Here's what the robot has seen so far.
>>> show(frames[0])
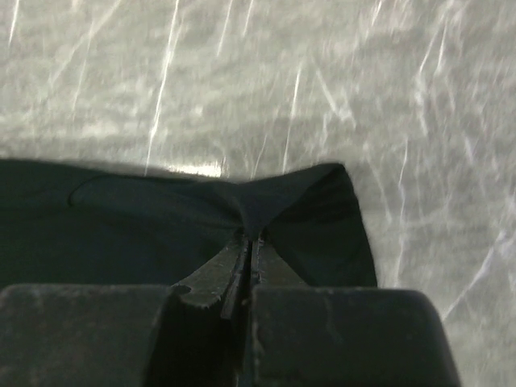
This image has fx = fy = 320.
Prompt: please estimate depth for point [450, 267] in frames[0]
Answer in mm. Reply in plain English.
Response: The camera is 251 mm from point [450, 267] in frames[0].

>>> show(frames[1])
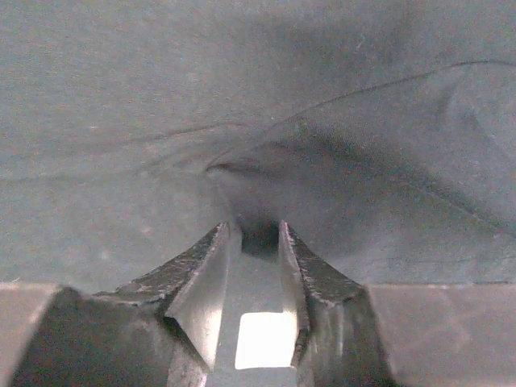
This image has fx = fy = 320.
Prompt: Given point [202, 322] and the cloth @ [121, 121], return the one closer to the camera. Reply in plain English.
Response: The closer one is point [202, 322].

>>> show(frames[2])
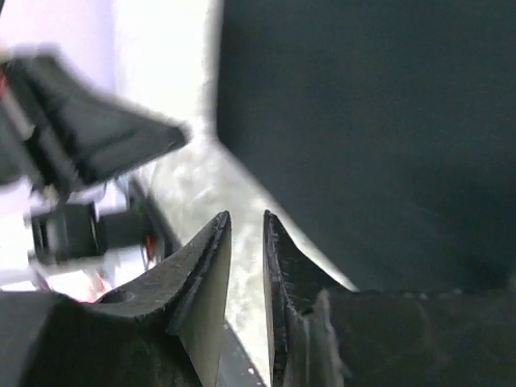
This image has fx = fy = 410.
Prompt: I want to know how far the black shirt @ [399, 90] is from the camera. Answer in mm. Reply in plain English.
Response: That's 159 mm.

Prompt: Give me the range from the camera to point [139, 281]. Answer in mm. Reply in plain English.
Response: Somewhere near 87 mm.

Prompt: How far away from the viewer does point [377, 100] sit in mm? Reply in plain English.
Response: Approximately 170 mm.

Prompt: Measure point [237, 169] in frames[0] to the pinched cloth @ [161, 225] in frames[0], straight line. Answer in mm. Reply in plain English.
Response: About 80 mm apart.

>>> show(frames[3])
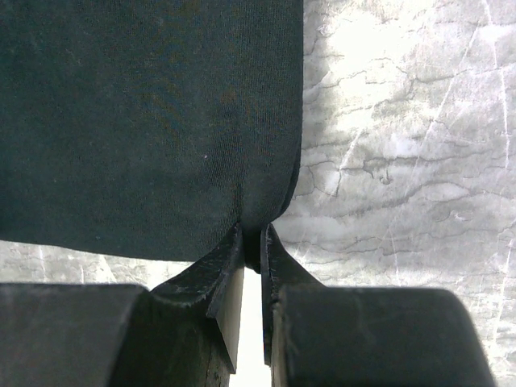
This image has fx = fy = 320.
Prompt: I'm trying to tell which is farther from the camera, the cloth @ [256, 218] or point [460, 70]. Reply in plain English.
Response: The cloth @ [256, 218] is the farther one.

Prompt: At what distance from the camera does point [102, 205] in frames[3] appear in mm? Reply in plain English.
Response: Somewhere near 159 mm.

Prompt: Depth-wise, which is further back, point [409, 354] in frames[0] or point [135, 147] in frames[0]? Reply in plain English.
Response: point [135, 147] in frames[0]

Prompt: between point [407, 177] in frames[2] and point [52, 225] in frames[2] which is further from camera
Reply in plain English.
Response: Point [52, 225] in frames[2].

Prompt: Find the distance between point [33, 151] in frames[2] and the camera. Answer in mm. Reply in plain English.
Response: I'd estimate 272 mm.

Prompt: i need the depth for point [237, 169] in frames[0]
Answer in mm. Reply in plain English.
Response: Maybe 265 mm.

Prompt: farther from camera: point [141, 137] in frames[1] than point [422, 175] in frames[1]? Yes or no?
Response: No

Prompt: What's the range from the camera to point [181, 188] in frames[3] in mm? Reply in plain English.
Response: Looks like 143 mm.

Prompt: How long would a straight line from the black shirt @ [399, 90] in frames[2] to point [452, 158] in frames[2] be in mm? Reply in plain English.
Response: That's roughly 35 mm.

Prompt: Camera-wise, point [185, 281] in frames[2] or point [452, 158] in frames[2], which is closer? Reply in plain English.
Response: Point [185, 281] in frames[2] is the nearer one.

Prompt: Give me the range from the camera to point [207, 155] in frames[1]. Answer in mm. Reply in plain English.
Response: I'd say 149 mm.

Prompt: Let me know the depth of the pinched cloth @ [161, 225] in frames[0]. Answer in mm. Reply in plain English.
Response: It's about 269 mm away.

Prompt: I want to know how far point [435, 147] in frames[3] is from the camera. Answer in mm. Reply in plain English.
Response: I'd say 116 mm.

